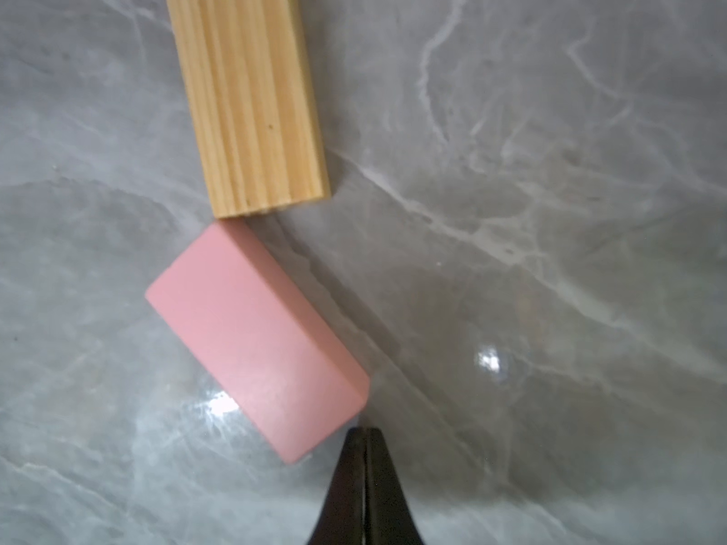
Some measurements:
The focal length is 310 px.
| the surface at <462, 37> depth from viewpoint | 0.081 m. |
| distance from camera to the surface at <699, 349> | 0.087 m. |
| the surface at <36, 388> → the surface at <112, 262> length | 0.054 m. |
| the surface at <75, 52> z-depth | 0.089 m. |
